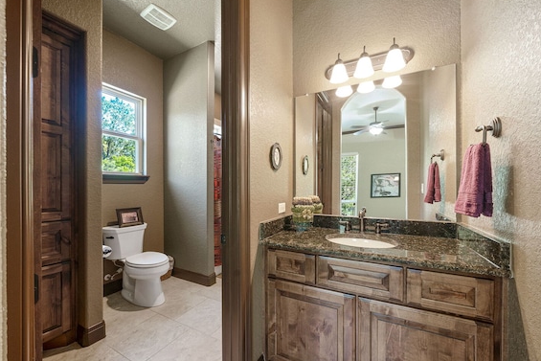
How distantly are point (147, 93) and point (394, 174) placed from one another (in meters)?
2.98

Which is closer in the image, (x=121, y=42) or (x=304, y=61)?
(x=304, y=61)

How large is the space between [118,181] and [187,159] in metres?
0.79

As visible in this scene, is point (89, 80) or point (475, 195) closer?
point (475, 195)

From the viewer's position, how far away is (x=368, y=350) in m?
1.15

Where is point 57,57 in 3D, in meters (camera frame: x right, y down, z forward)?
(-1.51, -0.87, 1.70)

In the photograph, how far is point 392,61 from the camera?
5.28ft

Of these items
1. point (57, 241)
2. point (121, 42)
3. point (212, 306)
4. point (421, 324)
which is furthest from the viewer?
point (121, 42)

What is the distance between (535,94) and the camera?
835mm

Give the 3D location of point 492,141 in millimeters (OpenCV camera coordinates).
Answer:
(1102, -191, 1131)

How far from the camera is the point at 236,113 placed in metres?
1.30

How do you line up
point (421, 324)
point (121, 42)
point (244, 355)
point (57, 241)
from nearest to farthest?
point (421, 324), point (244, 355), point (57, 241), point (121, 42)

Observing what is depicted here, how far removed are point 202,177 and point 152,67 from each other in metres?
1.62

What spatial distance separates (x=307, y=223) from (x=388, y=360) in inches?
35.6

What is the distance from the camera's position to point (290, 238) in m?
1.48

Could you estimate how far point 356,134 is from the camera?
186 cm

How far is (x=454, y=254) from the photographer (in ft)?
3.74

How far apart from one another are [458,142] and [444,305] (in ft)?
3.36

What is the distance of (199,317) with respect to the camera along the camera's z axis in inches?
81.1

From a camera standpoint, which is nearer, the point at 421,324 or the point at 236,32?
the point at 421,324

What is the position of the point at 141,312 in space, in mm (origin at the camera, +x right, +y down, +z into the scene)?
(-1223, 1259, 2138)

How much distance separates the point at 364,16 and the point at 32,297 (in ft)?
7.49

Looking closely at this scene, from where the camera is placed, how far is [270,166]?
1607mm
